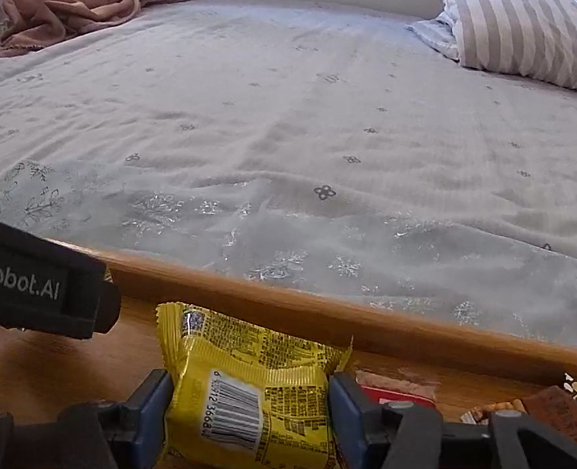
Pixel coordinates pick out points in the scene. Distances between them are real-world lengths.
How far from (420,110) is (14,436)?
52.6 cm

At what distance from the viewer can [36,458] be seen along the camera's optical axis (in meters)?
0.076

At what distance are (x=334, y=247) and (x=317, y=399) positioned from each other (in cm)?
14.4

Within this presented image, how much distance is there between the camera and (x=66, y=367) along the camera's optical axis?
180 millimetres

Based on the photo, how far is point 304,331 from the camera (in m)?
0.201

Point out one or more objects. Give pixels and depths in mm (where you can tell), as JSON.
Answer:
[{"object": "red-and-white wrapper", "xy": [392, 395]}, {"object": "yellow snack packet", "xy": [254, 403], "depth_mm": 128}]

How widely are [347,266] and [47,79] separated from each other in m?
0.500

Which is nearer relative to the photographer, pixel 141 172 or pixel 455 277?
pixel 455 277

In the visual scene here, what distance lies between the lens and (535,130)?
53.9 centimetres

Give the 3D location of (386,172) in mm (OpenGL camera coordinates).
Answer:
(74, 47, -370)

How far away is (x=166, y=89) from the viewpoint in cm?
52.1

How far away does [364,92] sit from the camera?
56.4 cm

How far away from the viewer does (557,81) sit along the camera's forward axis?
0.779m

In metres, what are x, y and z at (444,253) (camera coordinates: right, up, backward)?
(0.088, -0.010, -0.268)

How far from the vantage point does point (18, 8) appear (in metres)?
0.759

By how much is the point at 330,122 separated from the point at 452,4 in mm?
594

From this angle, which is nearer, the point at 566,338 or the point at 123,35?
the point at 566,338
